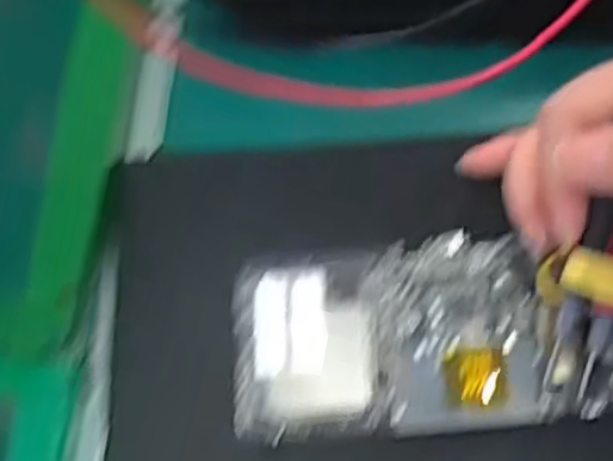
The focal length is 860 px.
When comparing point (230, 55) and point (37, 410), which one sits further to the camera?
point (230, 55)

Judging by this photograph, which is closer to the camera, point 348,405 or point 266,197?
point 348,405

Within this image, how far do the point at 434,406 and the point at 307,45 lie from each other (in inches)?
6.73

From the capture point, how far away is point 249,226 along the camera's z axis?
1.255 feet

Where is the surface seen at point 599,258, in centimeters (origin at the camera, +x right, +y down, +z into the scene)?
(9.2, 0.8, 26.4)

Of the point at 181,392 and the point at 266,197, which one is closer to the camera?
the point at 181,392

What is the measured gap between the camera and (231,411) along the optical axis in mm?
340

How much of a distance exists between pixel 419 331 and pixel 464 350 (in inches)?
0.81

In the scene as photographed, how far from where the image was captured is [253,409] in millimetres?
334

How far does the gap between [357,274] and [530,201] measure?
83 millimetres

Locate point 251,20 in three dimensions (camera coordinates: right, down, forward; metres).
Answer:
(-0.022, -0.089, 0.396)

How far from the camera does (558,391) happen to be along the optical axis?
0.316 m

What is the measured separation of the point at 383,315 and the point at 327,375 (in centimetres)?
3.2

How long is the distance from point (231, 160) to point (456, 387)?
0.139 meters

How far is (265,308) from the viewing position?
0.348 metres

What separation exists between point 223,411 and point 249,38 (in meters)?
0.165

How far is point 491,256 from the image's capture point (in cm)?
33.8

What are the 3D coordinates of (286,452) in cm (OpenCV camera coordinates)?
(-0.8, 8.5, 33.0)

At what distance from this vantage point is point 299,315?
1.130 ft

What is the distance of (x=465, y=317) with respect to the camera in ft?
1.094

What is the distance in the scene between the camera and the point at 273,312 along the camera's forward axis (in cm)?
34.7
